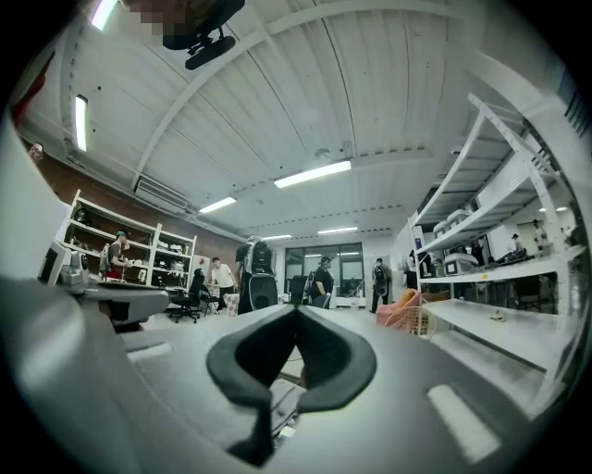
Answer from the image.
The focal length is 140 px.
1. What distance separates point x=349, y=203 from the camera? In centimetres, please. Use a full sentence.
Point x=349, y=203 appears at a camera distance of 336 centimetres.
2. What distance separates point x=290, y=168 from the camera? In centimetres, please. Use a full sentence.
Point x=290, y=168 appears at a camera distance of 233 centimetres.
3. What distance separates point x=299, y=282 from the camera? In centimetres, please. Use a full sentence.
Point x=299, y=282 appears at a camera distance of 490 centimetres.
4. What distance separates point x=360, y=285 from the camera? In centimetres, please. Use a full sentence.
Point x=360, y=285 appears at a camera distance of 489 centimetres.
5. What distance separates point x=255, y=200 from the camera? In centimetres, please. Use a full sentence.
Point x=255, y=200 appears at a camera distance of 339 centimetres.
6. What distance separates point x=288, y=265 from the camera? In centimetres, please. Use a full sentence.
Point x=288, y=265 appears at a camera distance of 644 centimetres.
